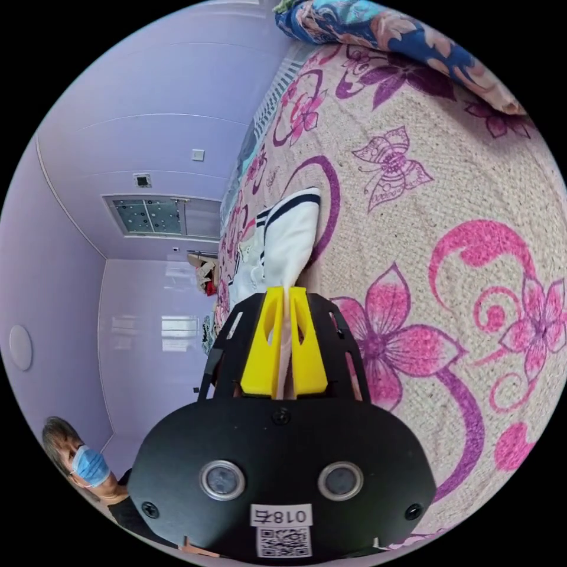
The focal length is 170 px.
Q: What's the camera depth reading for point (310, 195)?
A: roughly 184 mm
Q: How far does the camera sit from point (195, 303)?
A: roughly 2538 mm
Q: Determine whether point (240, 335) is located at a distance greater than 40 mm from the camera.
A: yes
Q: Please tell me whether point (381, 229) or point (189, 273) is farther from the camera.
A: point (189, 273)
